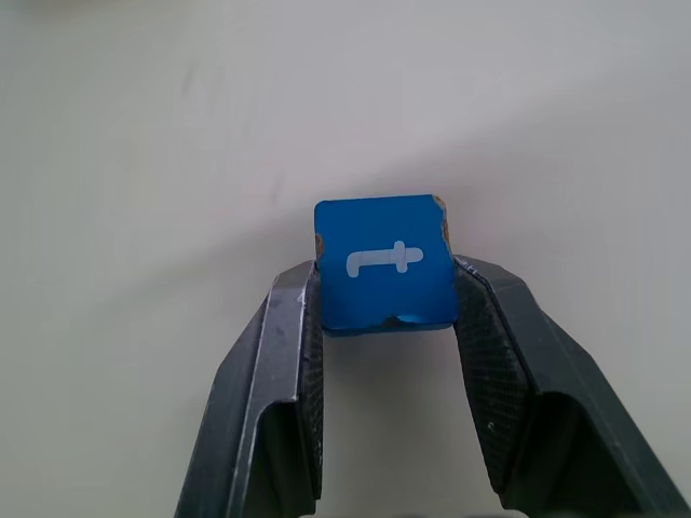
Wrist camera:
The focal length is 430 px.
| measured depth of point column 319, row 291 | 9.2 cm |
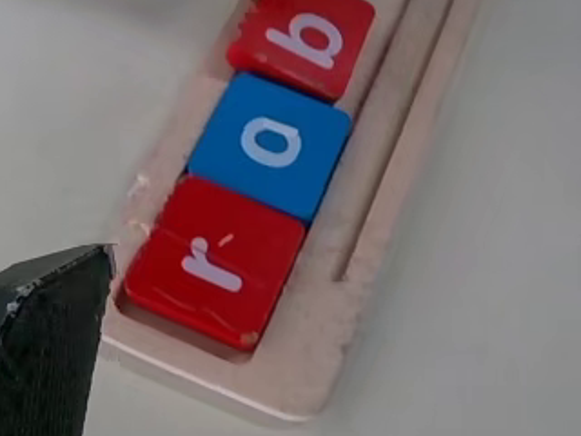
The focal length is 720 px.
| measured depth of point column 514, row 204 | 17.7 cm |
